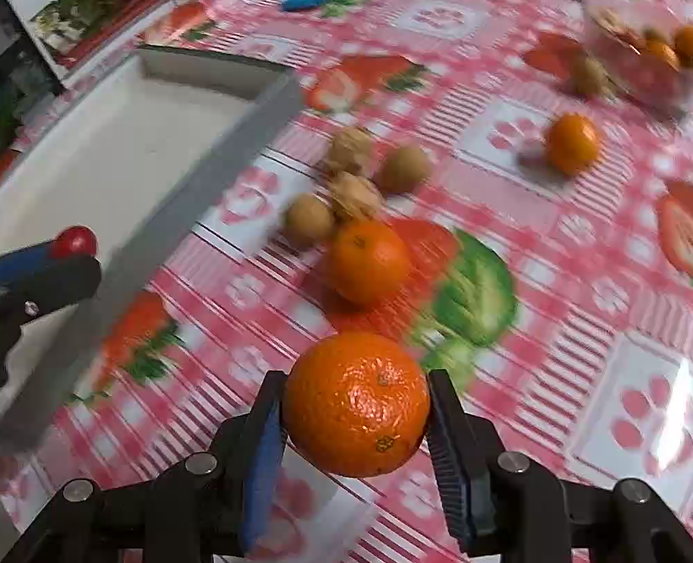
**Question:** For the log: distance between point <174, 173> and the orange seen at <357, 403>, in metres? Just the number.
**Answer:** 0.229

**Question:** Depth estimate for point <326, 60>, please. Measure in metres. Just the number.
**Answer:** 0.306

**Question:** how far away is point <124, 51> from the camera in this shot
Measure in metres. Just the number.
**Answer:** 0.334

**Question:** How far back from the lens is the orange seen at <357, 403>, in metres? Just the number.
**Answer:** 0.095

